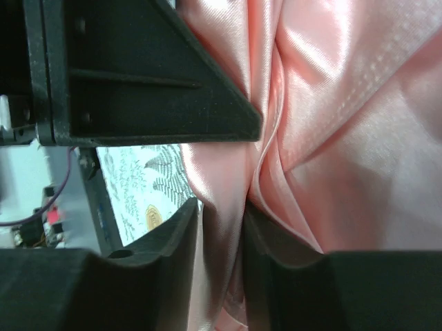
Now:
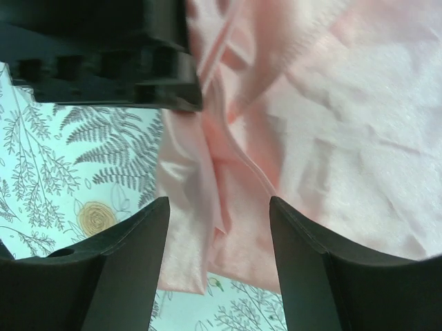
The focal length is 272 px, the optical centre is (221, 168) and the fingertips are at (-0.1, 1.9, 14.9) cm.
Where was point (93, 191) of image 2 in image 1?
[153, 195]
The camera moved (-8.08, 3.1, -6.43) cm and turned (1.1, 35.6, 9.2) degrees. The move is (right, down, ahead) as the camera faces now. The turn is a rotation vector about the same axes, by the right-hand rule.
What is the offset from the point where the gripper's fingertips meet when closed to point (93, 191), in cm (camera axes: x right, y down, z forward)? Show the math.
In image 1: (153, 195)
Lens distortion: small
Without the rotation = (153, 195) rotated by (-1.1, -35.6, -9.2) degrees = (-88, 249)
Disparity in x = -88 - 93 = -181 px
Pixels from centre = -88 - 221 = -309 px
Depth = (focal length * move right - pixels from centre * move ahead) / disparity = (272 * (-8.08) - (-309) * (-6.43)) / (-181) = (-2197.76 - 1986.87) / (-181) = -4184.63 / (-181) = 23.1 cm
Right of the camera = (x - centre x) * depth / focal length = (93 - 221) * 23.1 / 272 = -10.9 cm
Down from the camera = (y - centre y) * depth / focal length = (191 - 168) * 23.1 / 272 = 2.0 cm
From the fingertips = (right, down, depth) - fingertips = (-10.9, 2.0, 23.1) - (-0.1, 1.9, 14.9) = (-10.8, 0.1, 8.2) cm
Would the fingertips close on that exact spot? no
